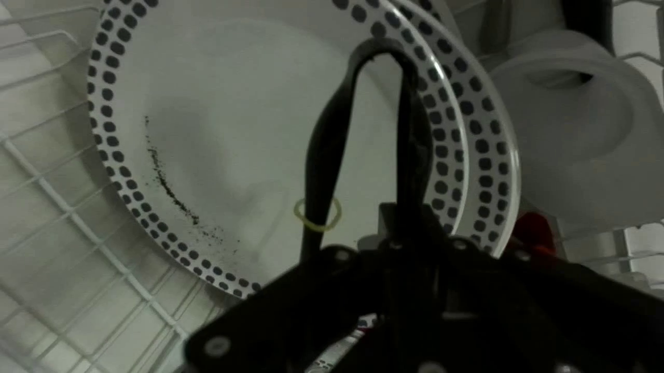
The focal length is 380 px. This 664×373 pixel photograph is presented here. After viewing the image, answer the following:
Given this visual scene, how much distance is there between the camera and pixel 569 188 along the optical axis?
269 millimetres

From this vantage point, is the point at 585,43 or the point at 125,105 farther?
the point at 125,105

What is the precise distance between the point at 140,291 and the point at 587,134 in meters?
0.381

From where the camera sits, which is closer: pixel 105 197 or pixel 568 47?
pixel 568 47

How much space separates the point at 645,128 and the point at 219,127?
0.257 metres

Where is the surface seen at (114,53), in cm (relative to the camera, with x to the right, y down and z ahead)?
(-13.6, -8.3, 23.4)

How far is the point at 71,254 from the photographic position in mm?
309

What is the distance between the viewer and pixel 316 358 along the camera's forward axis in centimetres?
11.1

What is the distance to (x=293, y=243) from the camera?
30.9cm

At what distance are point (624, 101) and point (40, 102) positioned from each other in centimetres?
41.5

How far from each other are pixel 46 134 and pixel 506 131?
342mm

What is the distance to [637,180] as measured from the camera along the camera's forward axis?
9.38 inches

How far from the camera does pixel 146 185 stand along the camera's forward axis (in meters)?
0.291

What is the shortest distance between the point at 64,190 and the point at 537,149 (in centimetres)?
36.3

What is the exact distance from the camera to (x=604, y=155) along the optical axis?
238 mm

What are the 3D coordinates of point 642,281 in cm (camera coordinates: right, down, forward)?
(26.2, 8.0, 32.5)

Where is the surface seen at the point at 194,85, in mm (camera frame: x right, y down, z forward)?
(-92, -67, 246)

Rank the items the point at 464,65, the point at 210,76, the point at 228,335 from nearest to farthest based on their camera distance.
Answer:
1. the point at 228,335
2. the point at 464,65
3. the point at 210,76

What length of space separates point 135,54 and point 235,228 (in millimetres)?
145

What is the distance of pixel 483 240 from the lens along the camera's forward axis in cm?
24.6

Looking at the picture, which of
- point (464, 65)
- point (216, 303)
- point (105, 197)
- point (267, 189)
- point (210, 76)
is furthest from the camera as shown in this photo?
point (216, 303)

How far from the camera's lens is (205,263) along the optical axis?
0.333m

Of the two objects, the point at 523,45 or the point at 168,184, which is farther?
the point at 168,184
